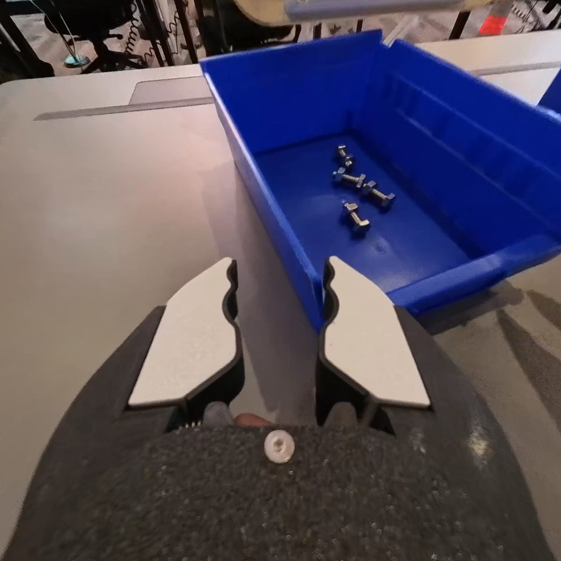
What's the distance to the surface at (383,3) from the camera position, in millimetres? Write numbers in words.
two hundred sixty-two millimetres

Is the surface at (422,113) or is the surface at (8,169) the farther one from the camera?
the surface at (8,169)

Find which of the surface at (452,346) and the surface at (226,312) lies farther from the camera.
the surface at (452,346)

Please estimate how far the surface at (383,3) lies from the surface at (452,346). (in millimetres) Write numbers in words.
three hundred sixty-five millimetres

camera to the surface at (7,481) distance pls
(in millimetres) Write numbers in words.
one hundred fifty-eight millimetres

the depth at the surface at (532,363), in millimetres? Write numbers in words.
one hundred eighty millimetres

